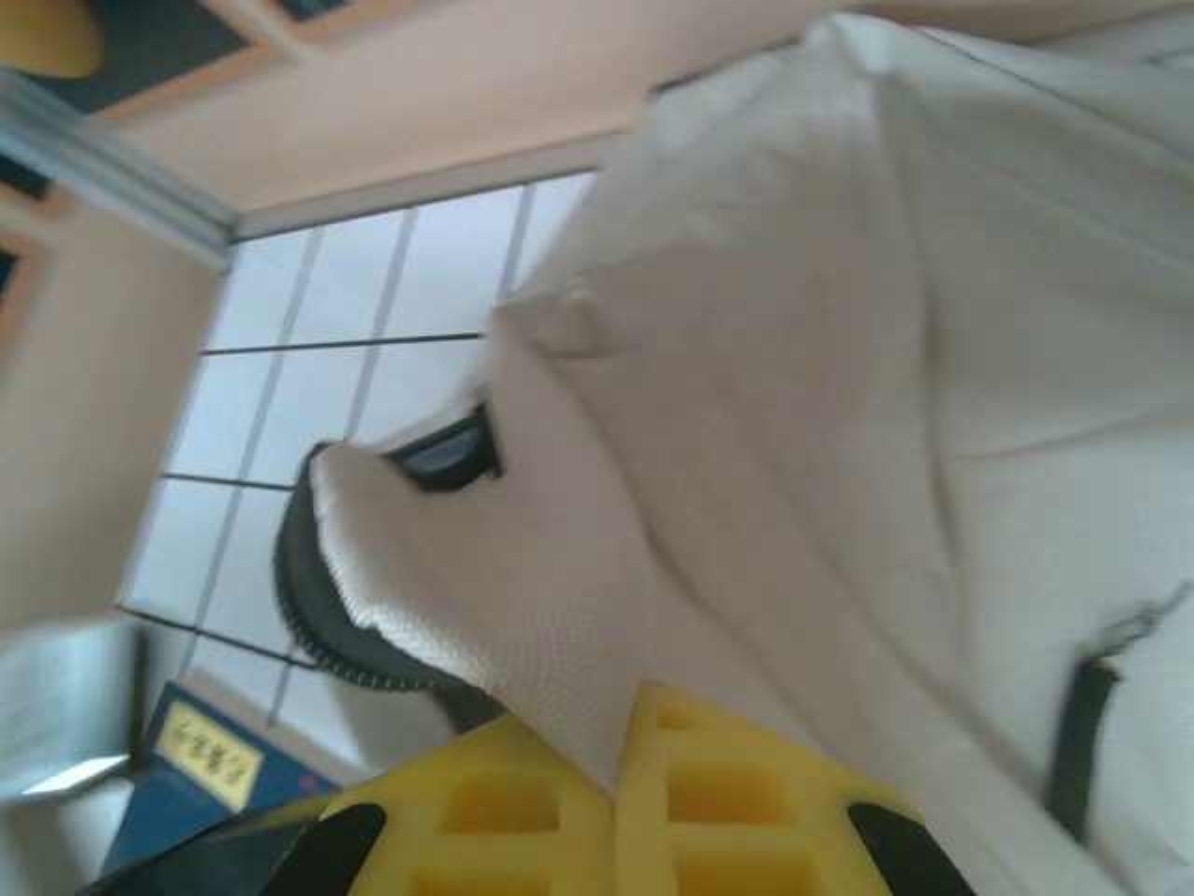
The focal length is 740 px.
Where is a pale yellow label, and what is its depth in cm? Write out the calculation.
Position in the image: (209, 755)
Edges: (193, 779), (224, 730)
Size in the image = sqrt((224 - 193)**2 + (779 - 730)**2) = 58 px
Physical size ~ 3.5 cm
Distance from the camera = focal length * physical size / size in the image = 740 * 3.5 / 58 = 44.7 cm
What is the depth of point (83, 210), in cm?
57.9
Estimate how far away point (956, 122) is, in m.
0.289
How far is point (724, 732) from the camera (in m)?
0.076
